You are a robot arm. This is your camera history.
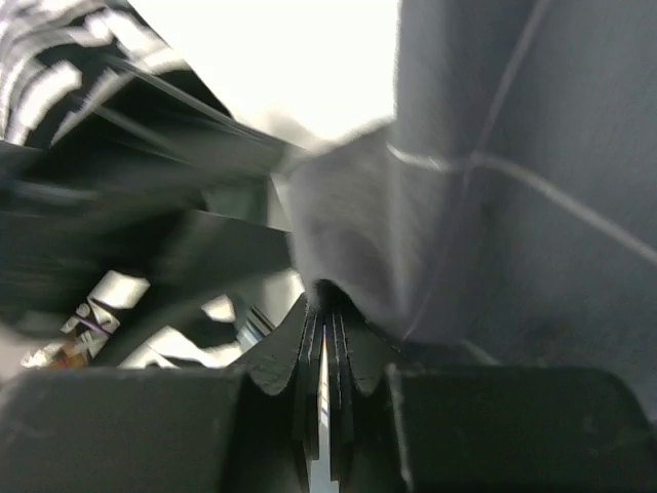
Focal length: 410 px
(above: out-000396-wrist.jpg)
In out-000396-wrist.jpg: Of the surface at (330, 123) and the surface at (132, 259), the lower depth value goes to the surface at (132, 259).
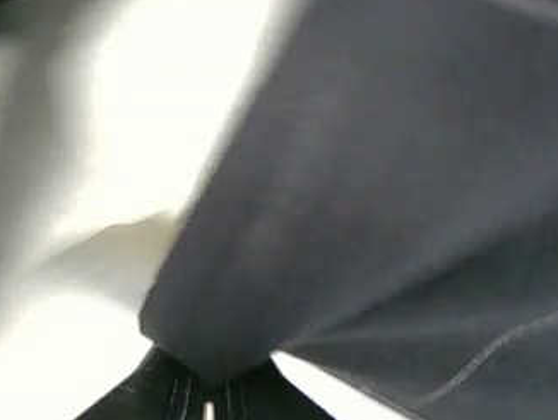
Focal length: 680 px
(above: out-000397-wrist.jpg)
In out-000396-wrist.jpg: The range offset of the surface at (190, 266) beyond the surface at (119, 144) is 5cm.
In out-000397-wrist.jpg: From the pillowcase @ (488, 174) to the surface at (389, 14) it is 5cm.
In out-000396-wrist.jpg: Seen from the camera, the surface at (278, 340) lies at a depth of 9cm.
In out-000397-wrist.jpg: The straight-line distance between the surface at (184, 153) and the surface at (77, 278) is 6cm.
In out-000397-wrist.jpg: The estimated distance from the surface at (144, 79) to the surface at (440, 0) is 7cm.
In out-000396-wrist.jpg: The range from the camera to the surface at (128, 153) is 15cm.
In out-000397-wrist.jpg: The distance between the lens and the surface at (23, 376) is 23cm.
